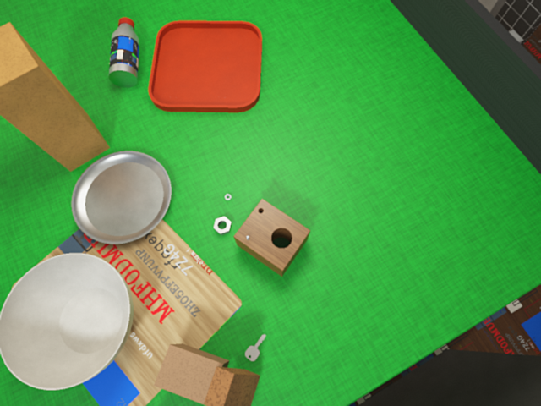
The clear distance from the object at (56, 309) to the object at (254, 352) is 16.8 centimeters.
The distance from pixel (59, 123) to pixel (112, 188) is 13.5 centimeters.
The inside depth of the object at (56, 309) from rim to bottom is 7.7 centimeters.
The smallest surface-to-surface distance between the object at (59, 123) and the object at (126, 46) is 7.3 centimeters.
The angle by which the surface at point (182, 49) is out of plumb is 90°.
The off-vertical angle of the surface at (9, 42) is 90°.
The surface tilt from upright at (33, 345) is 32°.
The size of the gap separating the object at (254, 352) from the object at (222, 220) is 17.1 centimeters.
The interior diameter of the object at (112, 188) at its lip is 16.6 centimeters.
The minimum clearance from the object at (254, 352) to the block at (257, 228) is 9.1 centimeters.
